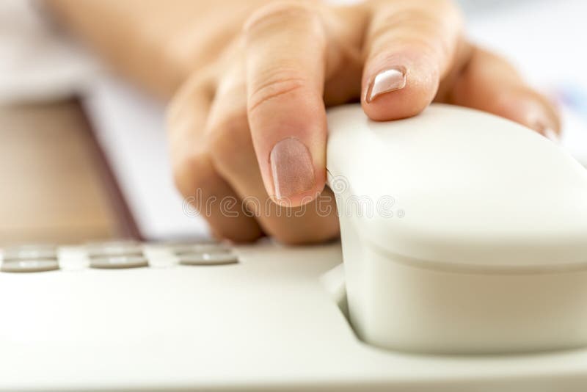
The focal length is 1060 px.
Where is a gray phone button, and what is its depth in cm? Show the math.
Location: (208, 259)
Edges: (179, 260), (238, 258)
Apparent size = √((238 - 179)² + (260 - 258)²) = 59 px
Actual size ≈ 1.2 cm
Distance = focal length · actual size / apparent size = 1060 · 1.2 / 59 = 21.6 cm
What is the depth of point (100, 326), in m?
0.182
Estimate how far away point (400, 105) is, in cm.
21.3
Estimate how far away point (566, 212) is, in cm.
17.5
